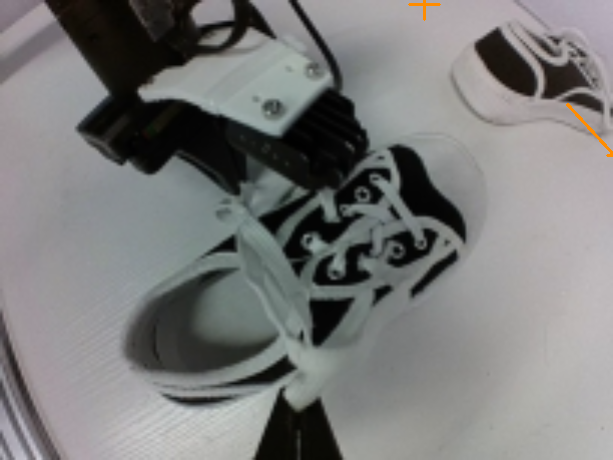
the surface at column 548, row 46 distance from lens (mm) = 202
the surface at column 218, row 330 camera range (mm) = 171
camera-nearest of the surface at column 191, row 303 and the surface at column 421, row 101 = surface at column 191, row 303
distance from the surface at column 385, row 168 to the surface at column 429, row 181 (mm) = 32
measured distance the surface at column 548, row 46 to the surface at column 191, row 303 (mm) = 347
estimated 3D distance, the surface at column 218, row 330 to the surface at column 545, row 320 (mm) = 235
